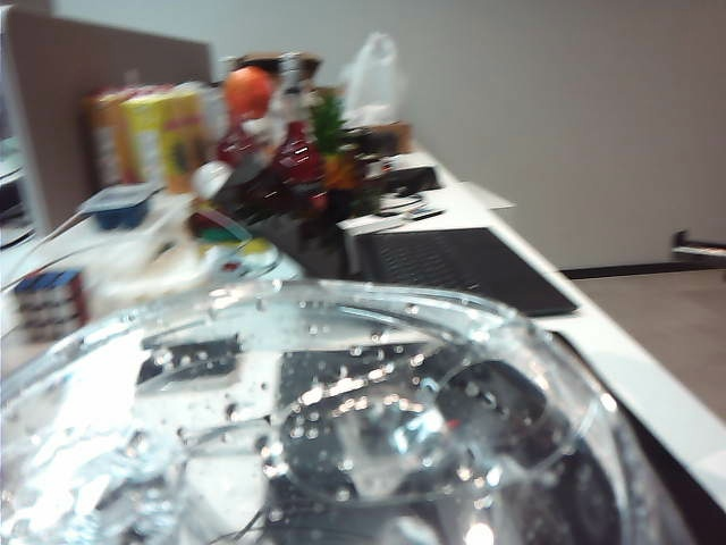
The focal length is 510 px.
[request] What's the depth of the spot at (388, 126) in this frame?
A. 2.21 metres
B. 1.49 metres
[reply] B
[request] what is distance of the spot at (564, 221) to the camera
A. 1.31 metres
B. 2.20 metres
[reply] B
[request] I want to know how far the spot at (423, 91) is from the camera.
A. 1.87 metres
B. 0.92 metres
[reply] A
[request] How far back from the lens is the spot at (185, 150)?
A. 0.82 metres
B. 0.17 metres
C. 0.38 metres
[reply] A
